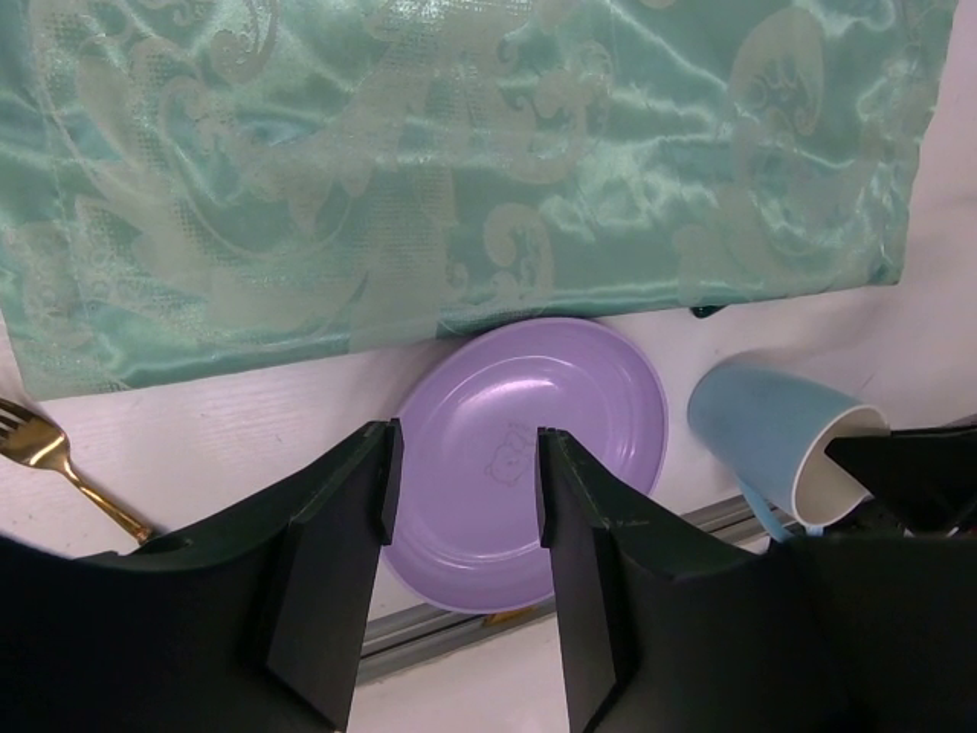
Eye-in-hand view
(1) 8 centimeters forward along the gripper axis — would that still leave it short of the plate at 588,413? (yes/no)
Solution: yes
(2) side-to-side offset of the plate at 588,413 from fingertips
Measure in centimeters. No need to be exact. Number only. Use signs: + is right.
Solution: 7
